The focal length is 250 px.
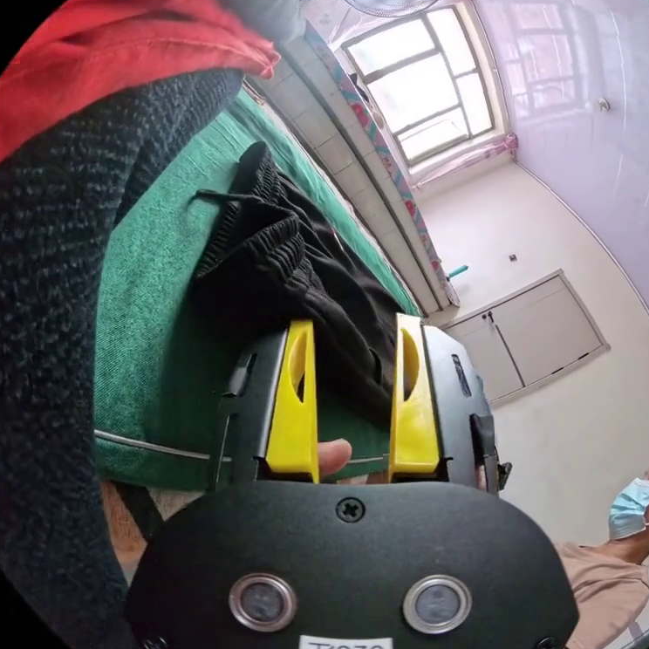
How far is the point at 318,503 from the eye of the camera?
0.048 meters

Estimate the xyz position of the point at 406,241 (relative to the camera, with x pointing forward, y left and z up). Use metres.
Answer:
(2.139, -0.752, 0.786)

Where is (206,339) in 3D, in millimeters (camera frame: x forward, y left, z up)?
(197, 101, -13)

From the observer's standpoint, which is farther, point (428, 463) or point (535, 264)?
point (535, 264)

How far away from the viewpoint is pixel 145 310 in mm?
159

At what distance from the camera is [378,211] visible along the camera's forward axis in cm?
185.8

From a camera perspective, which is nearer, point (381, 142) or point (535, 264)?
point (381, 142)

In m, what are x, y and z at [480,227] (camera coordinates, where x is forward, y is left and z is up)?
(3.167, -2.402, 1.546)

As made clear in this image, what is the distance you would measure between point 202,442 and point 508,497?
324.8cm

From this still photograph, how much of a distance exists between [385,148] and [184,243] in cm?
171.9

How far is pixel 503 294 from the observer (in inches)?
105.44

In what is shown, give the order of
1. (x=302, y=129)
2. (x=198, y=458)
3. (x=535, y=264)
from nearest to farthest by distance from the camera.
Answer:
1. (x=198, y=458)
2. (x=302, y=129)
3. (x=535, y=264)

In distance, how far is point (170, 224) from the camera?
206 mm

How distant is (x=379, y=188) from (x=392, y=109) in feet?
8.389

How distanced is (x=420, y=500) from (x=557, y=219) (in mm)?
4504

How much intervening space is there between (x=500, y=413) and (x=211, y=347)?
3.110 meters

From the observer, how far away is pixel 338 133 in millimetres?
1317

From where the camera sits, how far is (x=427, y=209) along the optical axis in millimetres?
3851

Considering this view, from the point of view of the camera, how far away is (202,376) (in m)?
0.182

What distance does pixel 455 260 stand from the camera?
3255 millimetres

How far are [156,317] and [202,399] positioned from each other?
71 millimetres

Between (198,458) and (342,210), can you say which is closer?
(198,458)

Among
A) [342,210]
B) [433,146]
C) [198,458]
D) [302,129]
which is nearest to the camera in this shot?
[198,458]
